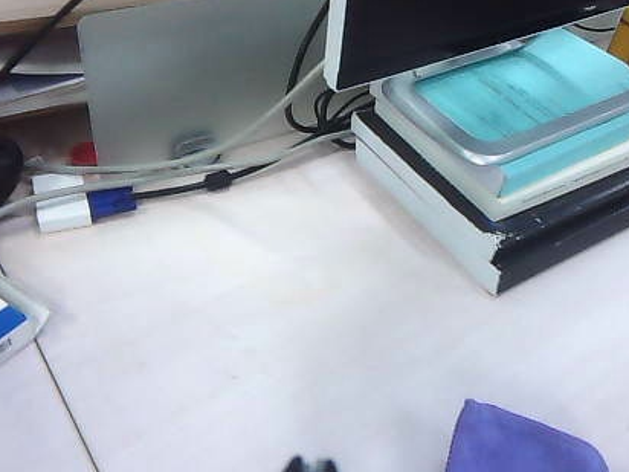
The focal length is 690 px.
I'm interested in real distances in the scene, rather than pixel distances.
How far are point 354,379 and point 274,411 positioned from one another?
0.206 ft

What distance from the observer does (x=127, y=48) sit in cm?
55.8

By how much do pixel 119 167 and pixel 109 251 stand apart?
3.17 inches

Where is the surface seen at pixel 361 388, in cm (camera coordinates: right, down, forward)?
(3.4, 10.9, 50.4)

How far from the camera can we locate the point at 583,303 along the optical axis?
0.581 m

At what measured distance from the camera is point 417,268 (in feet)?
1.948

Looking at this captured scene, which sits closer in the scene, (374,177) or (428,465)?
(428,465)

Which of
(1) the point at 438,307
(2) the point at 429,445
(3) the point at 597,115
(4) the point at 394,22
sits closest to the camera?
(4) the point at 394,22

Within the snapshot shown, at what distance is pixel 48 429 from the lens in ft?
1.527

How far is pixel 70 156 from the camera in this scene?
0.639 metres

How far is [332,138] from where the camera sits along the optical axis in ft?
2.290

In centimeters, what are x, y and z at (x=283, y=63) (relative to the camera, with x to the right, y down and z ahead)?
(-3.0, -16.4, 65.5)

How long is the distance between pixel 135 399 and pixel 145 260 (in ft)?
0.421

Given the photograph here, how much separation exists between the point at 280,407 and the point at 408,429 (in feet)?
0.294

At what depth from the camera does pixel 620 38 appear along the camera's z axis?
0.738m

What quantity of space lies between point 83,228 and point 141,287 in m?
0.085

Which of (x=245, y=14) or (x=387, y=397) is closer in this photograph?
(x=387, y=397)

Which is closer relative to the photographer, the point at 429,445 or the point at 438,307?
the point at 429,445

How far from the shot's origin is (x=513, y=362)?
530 mm

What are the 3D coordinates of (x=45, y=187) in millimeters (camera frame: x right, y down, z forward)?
(-223, -42, 603)

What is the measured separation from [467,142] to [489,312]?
14.1cm

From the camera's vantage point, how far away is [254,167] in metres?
0.660

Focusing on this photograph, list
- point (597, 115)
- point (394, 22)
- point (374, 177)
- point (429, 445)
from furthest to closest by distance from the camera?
1. point (374, 177)
2. point (597, 115)
3. point (429, 445)
4. point (394, 22)
